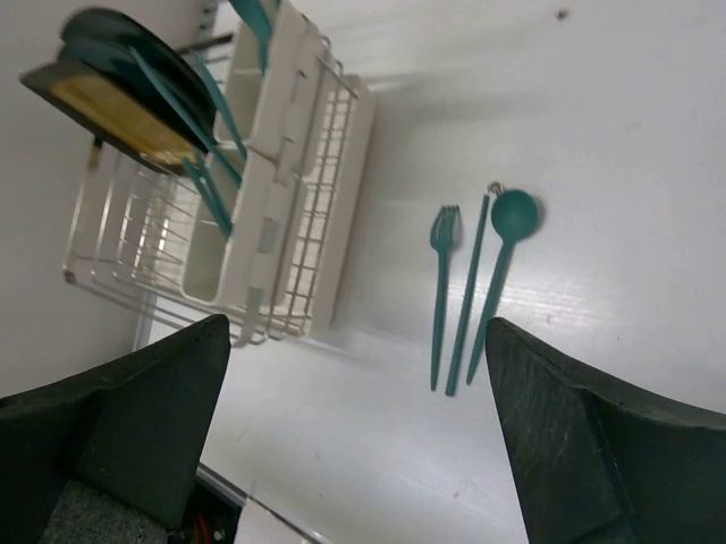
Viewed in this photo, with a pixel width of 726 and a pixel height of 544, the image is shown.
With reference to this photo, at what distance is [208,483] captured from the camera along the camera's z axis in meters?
0.57

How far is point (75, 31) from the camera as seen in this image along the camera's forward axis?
0.45 m

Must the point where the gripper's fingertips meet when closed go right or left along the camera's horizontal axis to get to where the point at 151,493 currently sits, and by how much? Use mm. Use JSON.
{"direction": "left", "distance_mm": 43}

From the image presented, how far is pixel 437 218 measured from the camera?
0.44 meters

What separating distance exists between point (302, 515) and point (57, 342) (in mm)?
498

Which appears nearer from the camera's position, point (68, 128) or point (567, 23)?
point (567, 23)

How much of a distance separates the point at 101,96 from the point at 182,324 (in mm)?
331

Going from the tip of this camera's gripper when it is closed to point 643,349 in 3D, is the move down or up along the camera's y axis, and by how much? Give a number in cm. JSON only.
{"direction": "down", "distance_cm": 4.1}

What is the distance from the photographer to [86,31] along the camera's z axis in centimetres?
44.2

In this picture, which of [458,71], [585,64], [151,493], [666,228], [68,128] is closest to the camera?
[151,493]

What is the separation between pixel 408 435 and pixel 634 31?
15.96 inches

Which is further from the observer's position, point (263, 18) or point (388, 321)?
point (388, 321)

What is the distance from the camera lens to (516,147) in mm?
407

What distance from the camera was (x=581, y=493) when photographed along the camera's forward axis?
8.0cm

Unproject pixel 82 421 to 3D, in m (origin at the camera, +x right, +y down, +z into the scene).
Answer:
(-0.049, 0.026, 0.074)

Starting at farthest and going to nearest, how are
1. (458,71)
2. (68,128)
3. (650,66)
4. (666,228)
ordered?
1. (68,128)
2. (458,71)
3. (650,66)
4. (666,228)

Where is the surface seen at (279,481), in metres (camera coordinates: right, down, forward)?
(-0.109, 0.247, 0.514)

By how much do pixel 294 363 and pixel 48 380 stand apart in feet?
1.51

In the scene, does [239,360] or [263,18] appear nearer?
[263,18]

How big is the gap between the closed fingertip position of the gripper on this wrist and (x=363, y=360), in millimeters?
332

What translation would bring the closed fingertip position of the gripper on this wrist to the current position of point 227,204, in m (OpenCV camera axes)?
(-0.118, -0.074, 0.230)

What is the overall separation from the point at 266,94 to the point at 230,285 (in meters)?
0.15

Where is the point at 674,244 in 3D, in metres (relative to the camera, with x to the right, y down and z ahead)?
(0.222, -0.018, 0.325)

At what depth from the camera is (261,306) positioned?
0.40 metres

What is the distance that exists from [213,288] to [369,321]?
0.17 meters

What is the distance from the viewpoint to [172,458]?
10.8 centimetres

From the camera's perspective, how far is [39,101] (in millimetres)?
637
